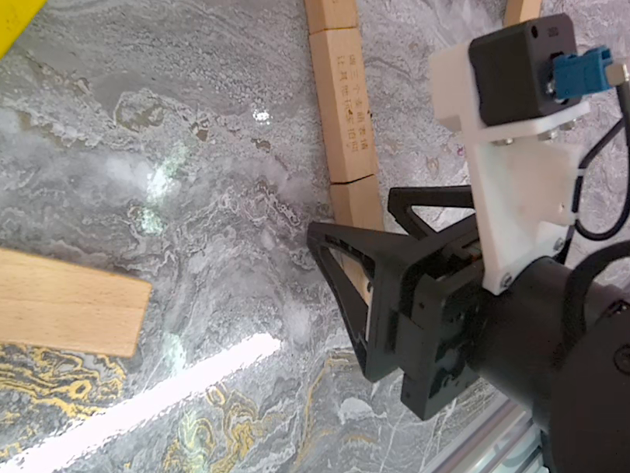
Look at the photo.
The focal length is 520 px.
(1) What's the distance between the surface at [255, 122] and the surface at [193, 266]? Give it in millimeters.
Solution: 73 millimeters
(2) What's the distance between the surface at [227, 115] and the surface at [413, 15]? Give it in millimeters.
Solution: 152 millimeters
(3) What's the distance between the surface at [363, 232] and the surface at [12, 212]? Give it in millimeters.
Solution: 141 millimeters
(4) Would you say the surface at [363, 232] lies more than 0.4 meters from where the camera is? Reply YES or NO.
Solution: NO
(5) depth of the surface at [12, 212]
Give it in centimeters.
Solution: 19.4 centimeters
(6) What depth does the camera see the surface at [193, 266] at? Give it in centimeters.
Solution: 24.2 centimeters
